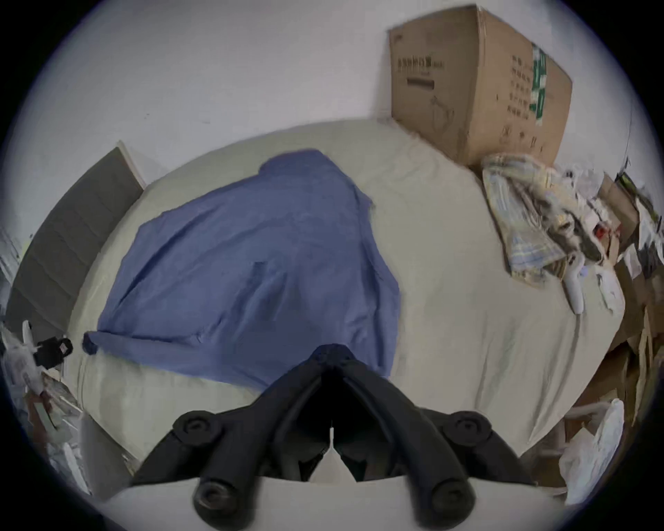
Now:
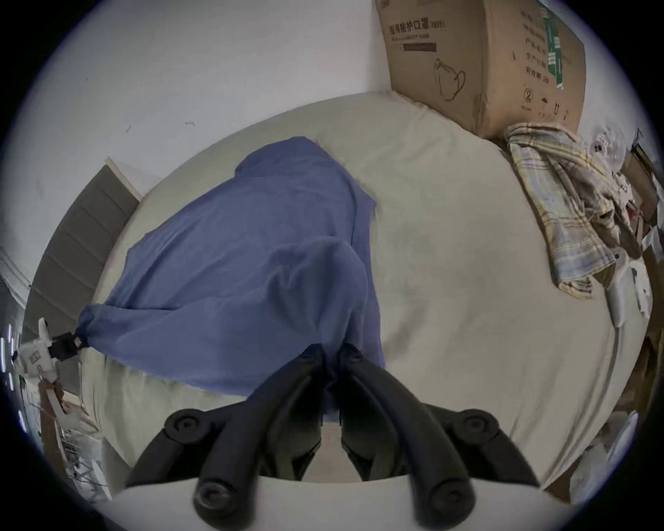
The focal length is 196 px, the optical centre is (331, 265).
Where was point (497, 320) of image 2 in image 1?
[459, 289]
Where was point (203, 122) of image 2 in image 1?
[218, 122]
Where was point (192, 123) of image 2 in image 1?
[207, 121]
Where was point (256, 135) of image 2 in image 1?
[268, 143]
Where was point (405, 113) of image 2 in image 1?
[400, 140]
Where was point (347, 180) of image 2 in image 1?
[350, 189]
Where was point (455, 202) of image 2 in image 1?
[431, 212]
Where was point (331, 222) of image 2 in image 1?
[337, 218]
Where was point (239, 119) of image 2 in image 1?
[252, 125]
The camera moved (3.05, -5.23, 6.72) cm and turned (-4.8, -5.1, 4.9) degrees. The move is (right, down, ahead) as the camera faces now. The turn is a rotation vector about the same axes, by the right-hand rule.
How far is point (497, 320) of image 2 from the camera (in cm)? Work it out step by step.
Match in image 1: (459, 289)
Lens distortion: too large to triangulate
Estimated depth: about 13.4 cm
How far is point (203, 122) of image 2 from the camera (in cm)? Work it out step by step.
Match in image 1: (218, 122)
Lens distortion: too large to triangulate
Estimated depth: about 61.3 cm
